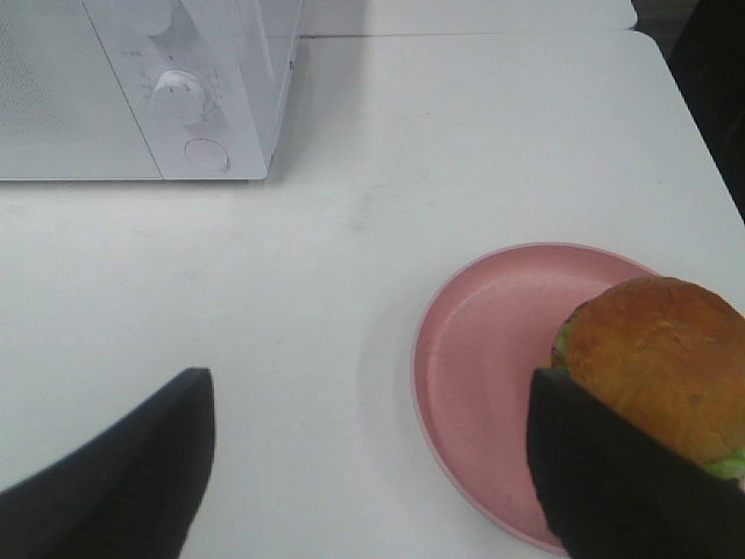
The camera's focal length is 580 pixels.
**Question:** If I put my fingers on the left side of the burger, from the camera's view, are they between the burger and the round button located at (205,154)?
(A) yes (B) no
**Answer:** A

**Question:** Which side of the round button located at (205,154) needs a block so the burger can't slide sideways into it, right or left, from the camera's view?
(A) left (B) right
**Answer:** B

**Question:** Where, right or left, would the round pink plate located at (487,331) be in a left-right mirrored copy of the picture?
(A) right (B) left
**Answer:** B

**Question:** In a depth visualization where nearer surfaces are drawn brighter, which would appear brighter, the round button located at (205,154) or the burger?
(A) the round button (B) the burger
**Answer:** B

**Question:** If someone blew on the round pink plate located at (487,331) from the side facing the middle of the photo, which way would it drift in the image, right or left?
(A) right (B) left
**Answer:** A

